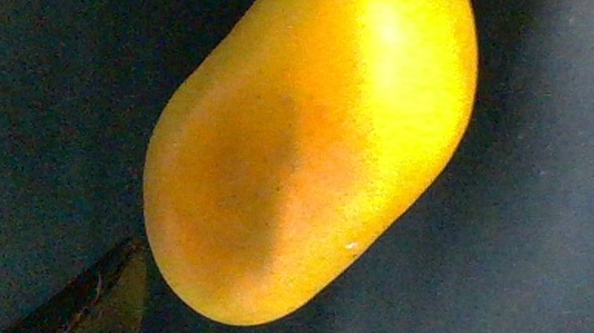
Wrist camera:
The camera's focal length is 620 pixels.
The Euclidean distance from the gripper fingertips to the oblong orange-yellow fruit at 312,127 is 4.0 cm.
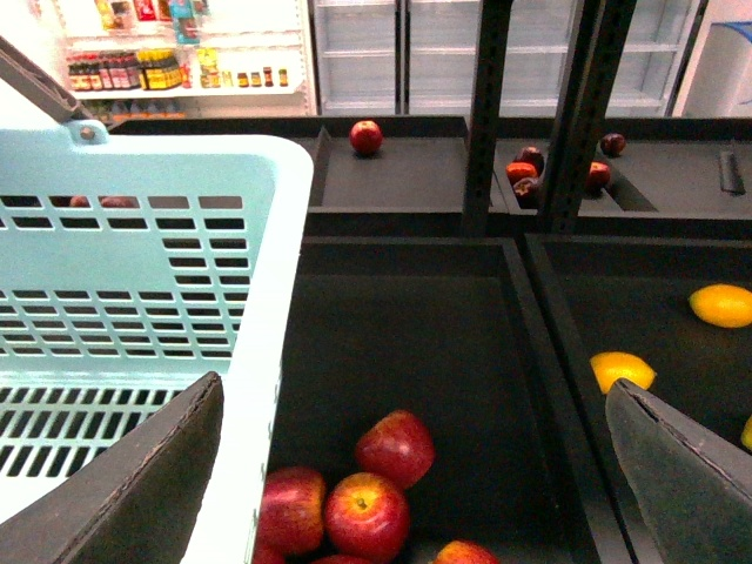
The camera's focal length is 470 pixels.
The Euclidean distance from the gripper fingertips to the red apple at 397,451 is 40.6 cm.
